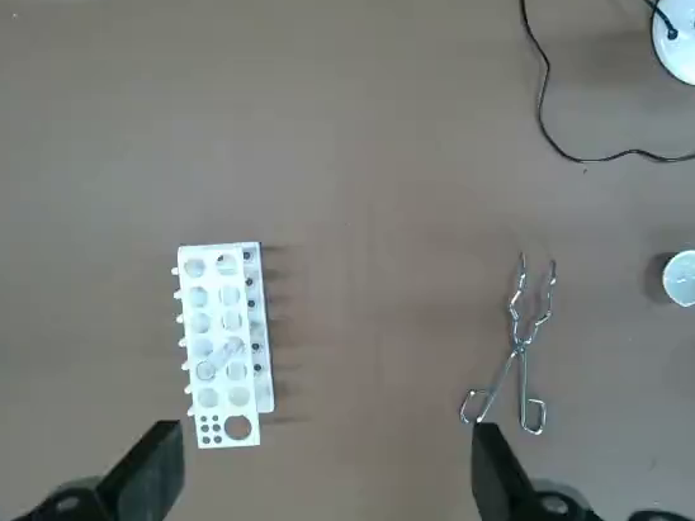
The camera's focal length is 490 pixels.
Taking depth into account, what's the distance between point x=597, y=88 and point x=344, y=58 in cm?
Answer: 30.7 centimetres
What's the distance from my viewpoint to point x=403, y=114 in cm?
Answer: 59.5 centimetres
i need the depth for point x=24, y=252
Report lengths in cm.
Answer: 62.4 centimetres
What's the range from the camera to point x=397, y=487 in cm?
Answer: 64.8 centimetres
